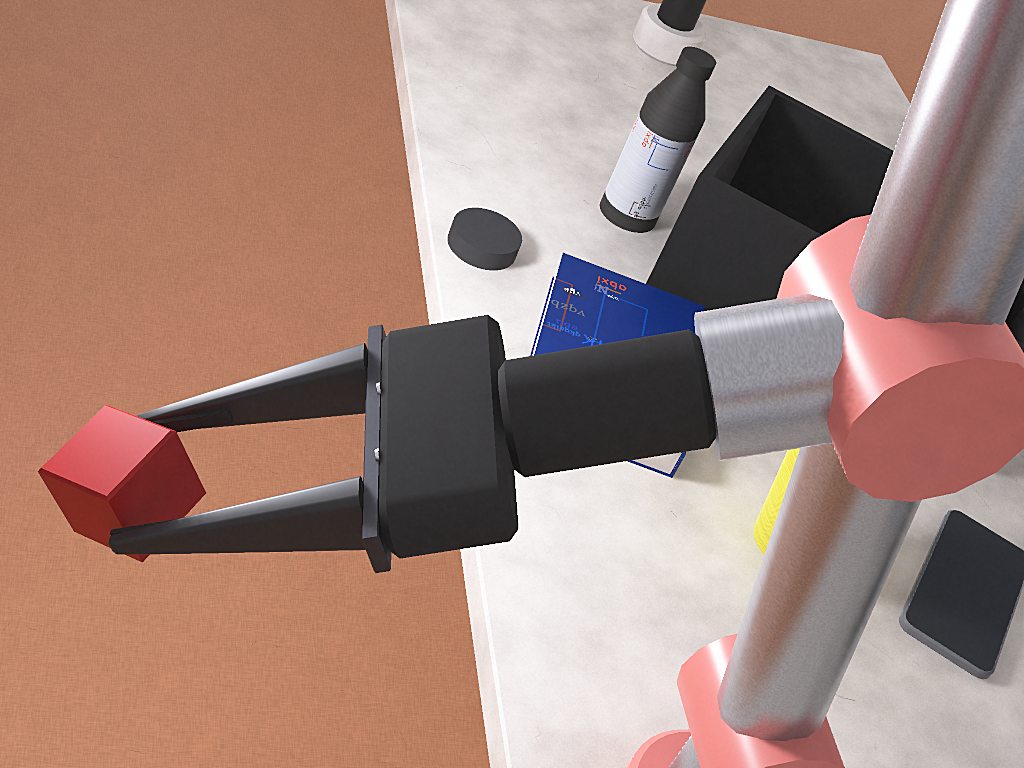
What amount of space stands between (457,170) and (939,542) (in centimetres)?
50.3

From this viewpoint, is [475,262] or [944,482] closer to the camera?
[944,482]

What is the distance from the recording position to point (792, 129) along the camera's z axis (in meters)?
1.237

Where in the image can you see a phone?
(965, 594)

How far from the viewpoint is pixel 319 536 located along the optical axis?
0.485 metres

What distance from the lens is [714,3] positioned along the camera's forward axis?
3.142 m

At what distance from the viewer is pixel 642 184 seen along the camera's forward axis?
3.896ft

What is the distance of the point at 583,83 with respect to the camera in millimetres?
1385

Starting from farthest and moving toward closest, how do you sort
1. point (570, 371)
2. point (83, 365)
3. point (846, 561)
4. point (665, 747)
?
point (83, 365), point (665, 747), point (846, 561), point (570, 371)

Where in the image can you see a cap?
(484, 239)

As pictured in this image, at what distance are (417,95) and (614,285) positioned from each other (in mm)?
299

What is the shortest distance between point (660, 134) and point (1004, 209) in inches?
29.09

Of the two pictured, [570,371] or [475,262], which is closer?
[570,371]

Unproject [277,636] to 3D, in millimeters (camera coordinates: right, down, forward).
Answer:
(-262, 282, 1559)

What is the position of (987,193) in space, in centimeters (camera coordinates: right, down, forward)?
(14.7, -5.9, 43.1)

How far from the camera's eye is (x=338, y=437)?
1.809m

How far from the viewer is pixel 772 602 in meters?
0.627

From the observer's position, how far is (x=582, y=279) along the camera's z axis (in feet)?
3.610

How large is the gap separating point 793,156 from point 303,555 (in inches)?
29.89
